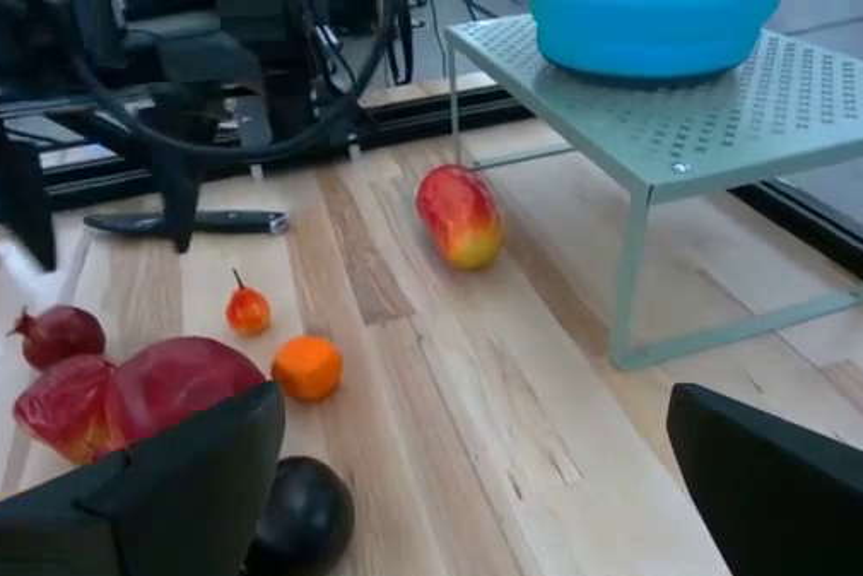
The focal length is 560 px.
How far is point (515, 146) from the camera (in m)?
0.610
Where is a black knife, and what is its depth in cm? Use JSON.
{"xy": [229, 221], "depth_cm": 50.6}
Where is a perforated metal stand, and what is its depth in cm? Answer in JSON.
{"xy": [810, 110], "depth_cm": 31.6}
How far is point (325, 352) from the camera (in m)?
0.346
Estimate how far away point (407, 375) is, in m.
0.366
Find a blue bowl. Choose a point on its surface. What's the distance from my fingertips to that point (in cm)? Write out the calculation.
Where the fingertips would meet: at (481, 406), depth ≈ 10.9 cm
Blue bowl: at (628, 40), depth ≈ 32.0 cm
Forward = object depth - fingertip depth = 32.0 - 10.9 = 21.1 cm
Right of the fingertips ≈ 10.6 cm
Down from the fingertips ≈ -17.6 cm
Distance = √(forward² + right² + down²) = √(21.1² + 10.6² + (-17.6)²) = 29.5 cm
